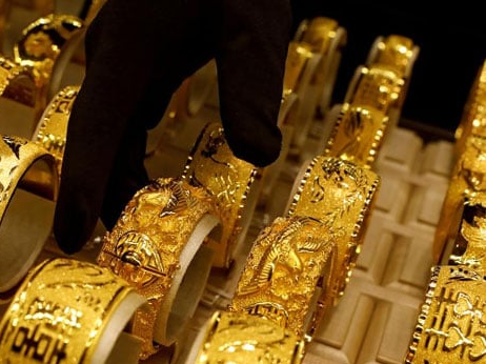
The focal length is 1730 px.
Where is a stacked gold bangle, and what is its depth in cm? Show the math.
Position in the image: (162, 255)
Opposite edges: (152, 354), (170, 179)
Apparent size = sqrt((170 - 152)**2 + (354 - 179)**2) = 176 px
Actual size ~ 6.0 cm
Distance from the camera = focal length * actual size / apparent size = 1730 * 6.0 / 176 = 59.0 cm
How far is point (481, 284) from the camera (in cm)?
57.8
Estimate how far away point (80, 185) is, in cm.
60.4
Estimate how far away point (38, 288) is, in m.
0.537
